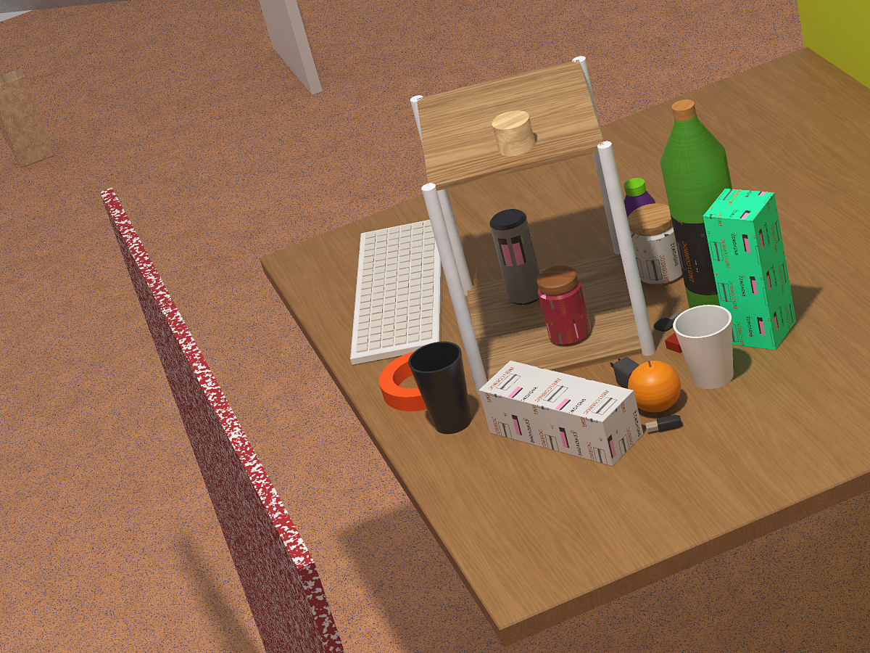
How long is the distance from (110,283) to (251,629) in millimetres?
1549

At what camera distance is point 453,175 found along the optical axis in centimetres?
273.3

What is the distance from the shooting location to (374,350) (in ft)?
9.901

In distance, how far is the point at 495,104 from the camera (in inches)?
113.28

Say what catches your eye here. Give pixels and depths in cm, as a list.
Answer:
- cylinder (513, 133): 272.2 cm
- box (562, 412): 268.3 cm

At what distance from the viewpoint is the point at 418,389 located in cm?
288.6

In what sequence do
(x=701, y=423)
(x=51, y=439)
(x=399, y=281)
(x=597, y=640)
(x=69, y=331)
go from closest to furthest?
1. (x=701, y=423)
2. (x=399, y=281)
3. (x=597, y=640)
4. (x=51, y=439)
5. (x=69, y=331)

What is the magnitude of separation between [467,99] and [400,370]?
15.22 inches

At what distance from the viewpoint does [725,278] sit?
9.135ft

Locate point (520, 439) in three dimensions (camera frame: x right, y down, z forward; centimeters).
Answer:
(11.2, 14.8, 277.0)

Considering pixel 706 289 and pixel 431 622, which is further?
pixel 431 622

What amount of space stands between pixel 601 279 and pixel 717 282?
0.283 m

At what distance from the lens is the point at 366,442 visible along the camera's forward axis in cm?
450.2

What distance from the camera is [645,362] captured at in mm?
2754

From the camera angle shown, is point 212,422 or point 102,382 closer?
point 212,422

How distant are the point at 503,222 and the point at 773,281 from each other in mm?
410

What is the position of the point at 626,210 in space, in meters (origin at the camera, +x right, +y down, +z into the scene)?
(0.276, -0.167, 3.039)

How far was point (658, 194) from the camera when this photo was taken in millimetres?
3231
